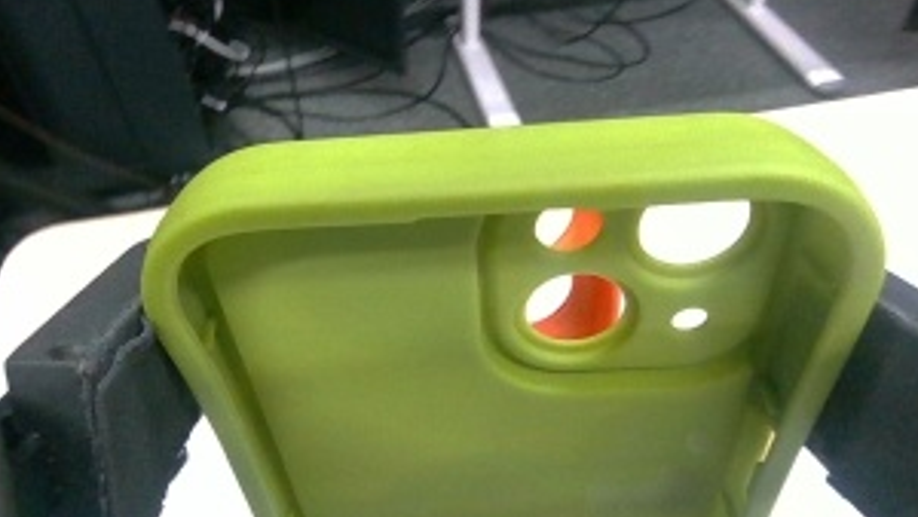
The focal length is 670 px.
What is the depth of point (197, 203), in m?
0.07
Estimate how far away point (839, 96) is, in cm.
147.0
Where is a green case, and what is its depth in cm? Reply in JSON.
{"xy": [475, 442], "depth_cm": 9.1}
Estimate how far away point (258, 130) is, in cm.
148.0
